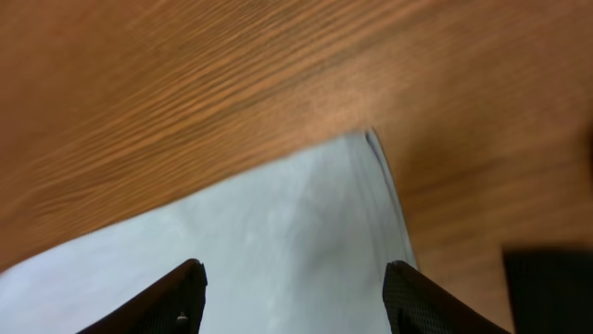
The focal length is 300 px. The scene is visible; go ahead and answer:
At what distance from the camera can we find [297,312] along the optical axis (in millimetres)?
185

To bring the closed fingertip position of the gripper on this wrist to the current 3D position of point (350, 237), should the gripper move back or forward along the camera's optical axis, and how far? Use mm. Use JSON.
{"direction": "forward", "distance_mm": 77}

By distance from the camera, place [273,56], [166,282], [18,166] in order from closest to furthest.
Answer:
[166,282], [273,56], [18,166]

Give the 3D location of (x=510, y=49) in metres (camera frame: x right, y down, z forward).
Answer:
(0.105, -0.056, 0.144)

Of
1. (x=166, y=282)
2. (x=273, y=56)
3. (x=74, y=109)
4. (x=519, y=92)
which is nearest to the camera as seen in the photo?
(x=166, y=282)

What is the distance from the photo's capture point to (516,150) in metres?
0.146

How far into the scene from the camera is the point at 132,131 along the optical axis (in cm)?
21.2

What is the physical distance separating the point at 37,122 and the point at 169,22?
0.143m

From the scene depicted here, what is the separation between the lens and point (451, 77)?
15.2 centimetres

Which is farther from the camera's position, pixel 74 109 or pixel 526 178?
pixel 74 109

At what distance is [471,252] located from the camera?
15.6cm

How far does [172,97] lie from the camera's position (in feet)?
0.655

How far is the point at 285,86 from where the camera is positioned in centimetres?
17.7

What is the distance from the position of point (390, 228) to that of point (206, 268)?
124 mm

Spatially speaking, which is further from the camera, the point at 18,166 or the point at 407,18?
the point at 18,166

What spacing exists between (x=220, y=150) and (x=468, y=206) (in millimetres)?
146

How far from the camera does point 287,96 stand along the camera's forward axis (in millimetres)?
177

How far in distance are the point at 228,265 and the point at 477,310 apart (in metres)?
0.147

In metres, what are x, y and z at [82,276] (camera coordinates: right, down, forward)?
(-0.170, 0.088, 0.239)

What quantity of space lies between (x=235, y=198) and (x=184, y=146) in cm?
5.0

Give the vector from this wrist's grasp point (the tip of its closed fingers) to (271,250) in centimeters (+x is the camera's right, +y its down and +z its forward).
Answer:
(-1.3, 1.8, 9.3)

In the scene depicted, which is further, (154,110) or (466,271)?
(154,110)

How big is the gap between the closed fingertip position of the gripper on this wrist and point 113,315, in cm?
5.1

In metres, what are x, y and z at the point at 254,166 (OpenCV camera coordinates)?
(-0.024, 0.000, 0.187)

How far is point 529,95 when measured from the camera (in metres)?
0.143

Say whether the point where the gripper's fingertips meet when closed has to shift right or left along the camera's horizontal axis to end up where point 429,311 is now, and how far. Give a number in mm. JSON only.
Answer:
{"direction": "right", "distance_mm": 30}

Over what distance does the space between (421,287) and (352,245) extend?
100 mm
